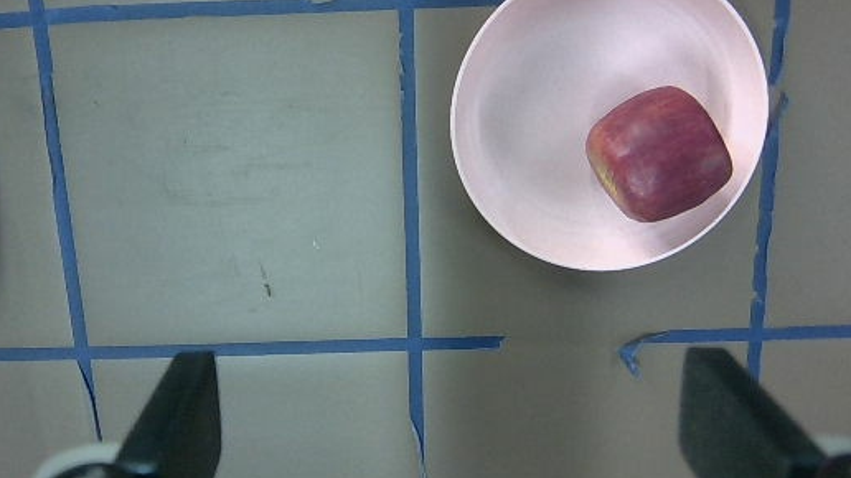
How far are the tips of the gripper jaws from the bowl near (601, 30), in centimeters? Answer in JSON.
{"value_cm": 36.7}
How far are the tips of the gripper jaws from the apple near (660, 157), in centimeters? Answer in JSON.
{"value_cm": 30.4}
